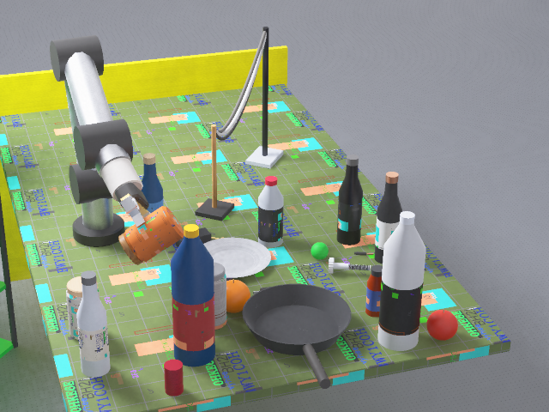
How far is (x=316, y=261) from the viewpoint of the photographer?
274.9cm

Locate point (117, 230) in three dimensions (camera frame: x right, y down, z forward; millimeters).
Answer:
(-391, 61, 2806)

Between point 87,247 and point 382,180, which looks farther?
point 382,180

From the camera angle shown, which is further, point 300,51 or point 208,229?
point 300,51

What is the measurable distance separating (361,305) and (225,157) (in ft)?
2.766

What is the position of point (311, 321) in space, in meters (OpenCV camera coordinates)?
(0.083, 0.258, 2.512)

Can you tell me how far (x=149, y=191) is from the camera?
2747 millimetres

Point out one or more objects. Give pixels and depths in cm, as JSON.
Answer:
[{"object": "ball", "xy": [319, 251], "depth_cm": 272.9}]

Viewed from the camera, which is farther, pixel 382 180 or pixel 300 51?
pixel 300 51

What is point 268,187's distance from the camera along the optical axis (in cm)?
274.7

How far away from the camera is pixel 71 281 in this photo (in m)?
2.415

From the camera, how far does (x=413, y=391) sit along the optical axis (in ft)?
10.736

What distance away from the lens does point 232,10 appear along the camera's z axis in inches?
248.02

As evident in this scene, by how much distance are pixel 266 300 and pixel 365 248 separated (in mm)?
374

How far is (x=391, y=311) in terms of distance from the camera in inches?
93.79

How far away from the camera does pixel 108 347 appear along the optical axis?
91.65 inches

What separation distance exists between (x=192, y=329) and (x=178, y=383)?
119mm

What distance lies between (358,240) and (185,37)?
10.824 feet
